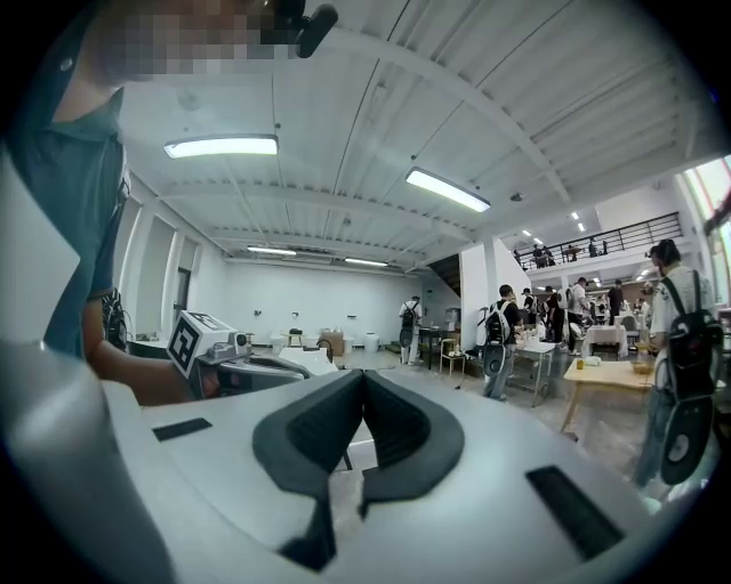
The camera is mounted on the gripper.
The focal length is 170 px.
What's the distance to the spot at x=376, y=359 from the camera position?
Close to 161.7 inches.
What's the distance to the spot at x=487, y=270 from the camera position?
Close to 108.6 inches.
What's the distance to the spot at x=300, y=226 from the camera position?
Close to 129.1 inches.
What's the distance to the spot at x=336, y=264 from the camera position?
Close to 186.2 inches.
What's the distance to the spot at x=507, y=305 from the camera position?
Close to 75.8 inches.
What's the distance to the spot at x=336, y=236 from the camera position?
Close to 148.5 inches.
